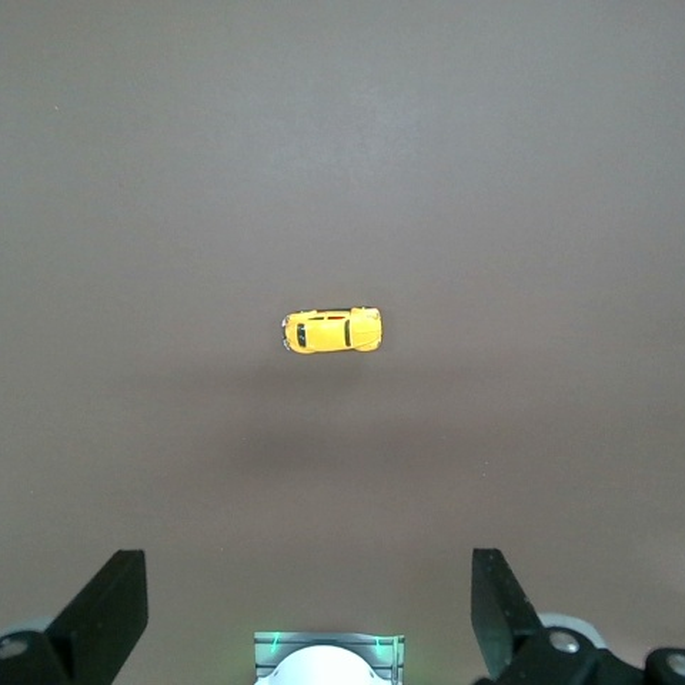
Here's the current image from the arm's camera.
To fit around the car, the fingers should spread 45 millimeters.
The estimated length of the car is 107 millimeters.
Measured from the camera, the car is 595 millimeters away.
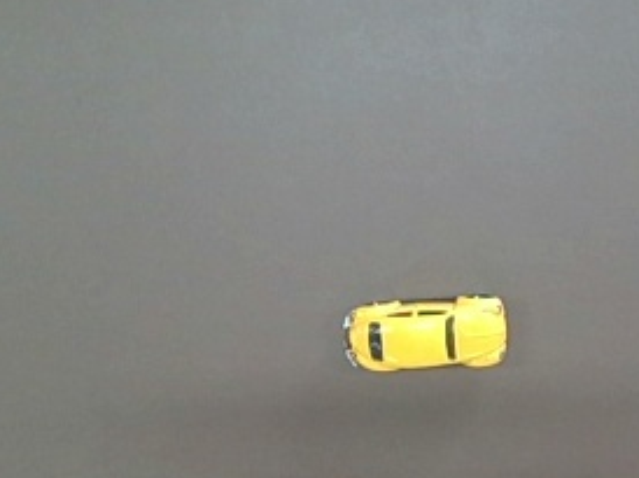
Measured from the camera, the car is 596 millimeters away.
